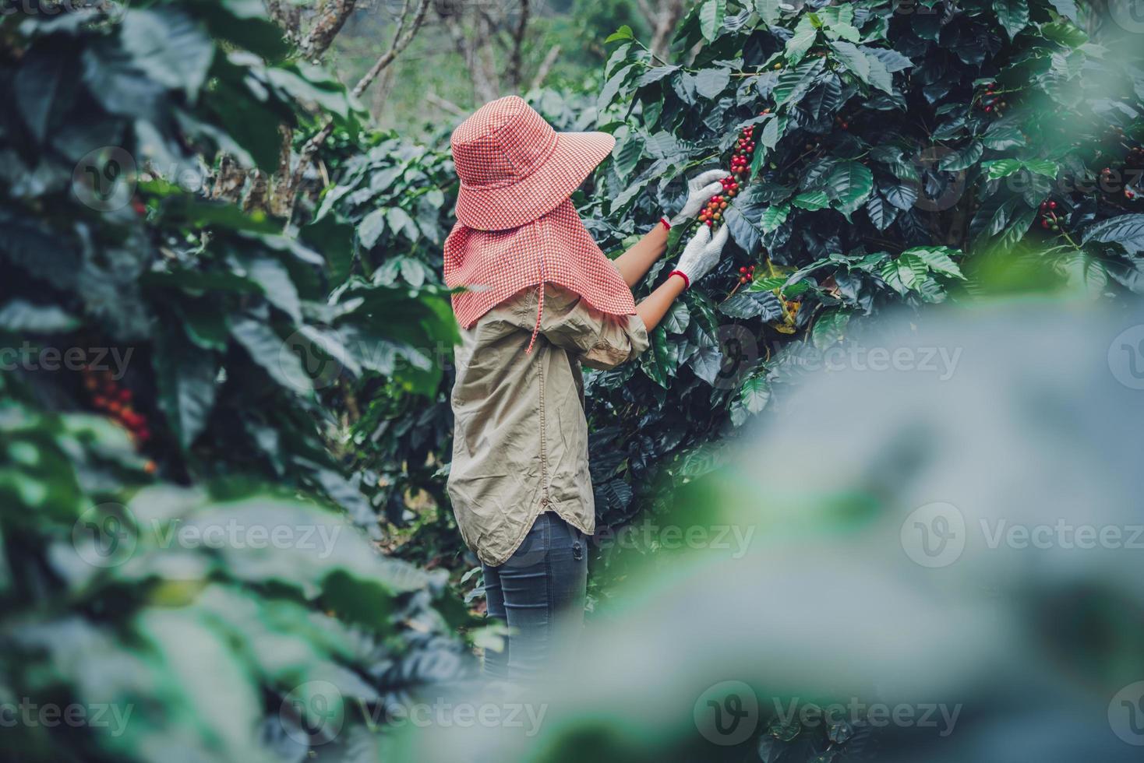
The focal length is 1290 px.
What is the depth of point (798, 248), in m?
2.51
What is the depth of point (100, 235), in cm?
143.9
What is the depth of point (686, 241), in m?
2.60
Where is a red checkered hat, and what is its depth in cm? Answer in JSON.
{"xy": [532, 265], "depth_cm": 232.1}
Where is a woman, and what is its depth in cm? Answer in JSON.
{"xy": [541, 361], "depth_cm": 240.8}
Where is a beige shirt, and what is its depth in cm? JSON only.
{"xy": [528, 417], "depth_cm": 239.7}
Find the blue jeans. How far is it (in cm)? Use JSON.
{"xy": [537, 596], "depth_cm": 241.9}
